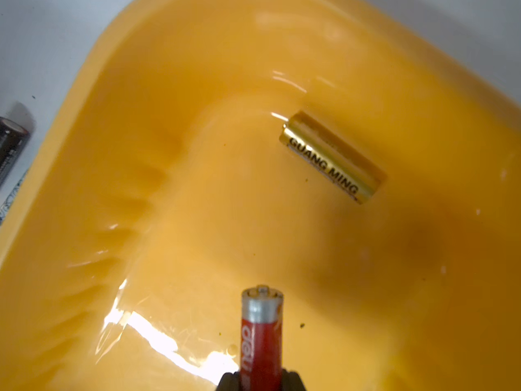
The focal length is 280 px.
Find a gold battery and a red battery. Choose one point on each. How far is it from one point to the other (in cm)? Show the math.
Gold battery: pixel (331, 156), depth ≈ 12.0 cm
Red battery: pixel (261, 350), depth ≈ 8.2 cm
Difference in the image plane ≈ 7.0 cm
Depth difference = 12.0 − 8.2 = 3.8 cm
Straight-line distance = √(difference in the image plane² + depth difference²) = √(7.0² + 3.8²) = 8.0 cm
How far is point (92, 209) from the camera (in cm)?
10.1
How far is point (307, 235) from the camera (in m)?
0.134
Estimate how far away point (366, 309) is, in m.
0.136
